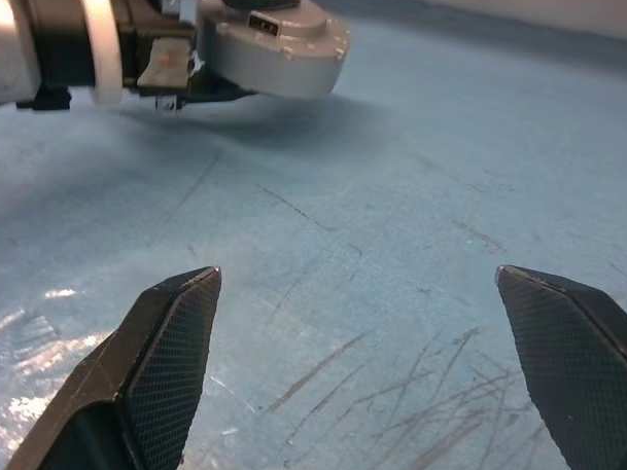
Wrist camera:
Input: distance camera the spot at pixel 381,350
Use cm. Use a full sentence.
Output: The spot at pixel 381,350 appears at a camera distance of 15.7 cm.
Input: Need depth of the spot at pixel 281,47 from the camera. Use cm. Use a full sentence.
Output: Seen from the camera, the spot at pixel 281,47 lies at a depth of 20.9 cm.
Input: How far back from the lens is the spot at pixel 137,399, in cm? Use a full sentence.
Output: The camera sees the spot at pixel 137,399 at a depth of 6.2 cm.
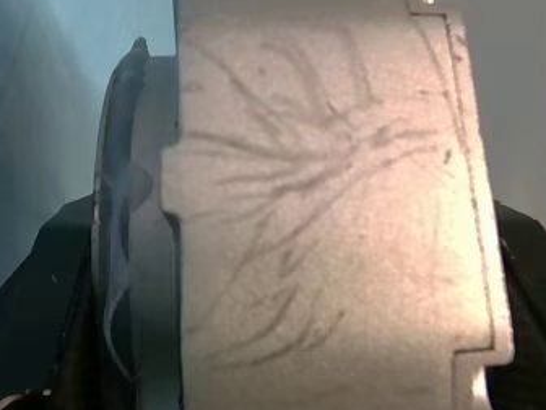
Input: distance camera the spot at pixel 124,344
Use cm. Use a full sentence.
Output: The spot at pixel 124,344 appears at a camera distance of 7.1 cm.
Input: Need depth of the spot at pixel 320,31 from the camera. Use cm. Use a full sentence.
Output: Seen from the camera, the spot at pixel 320,31 lies at a depth of 6.6 cm.
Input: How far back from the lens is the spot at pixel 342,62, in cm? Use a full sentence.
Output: The camera sees the spot at pixel 342,62 at a depth of 6.5 cm.
